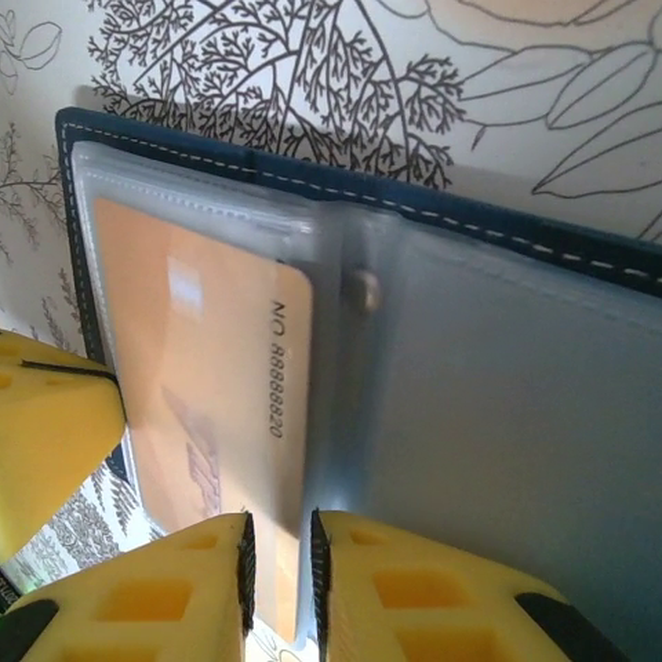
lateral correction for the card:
left
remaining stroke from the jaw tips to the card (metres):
0.014
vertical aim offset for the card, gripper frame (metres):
0.035 up
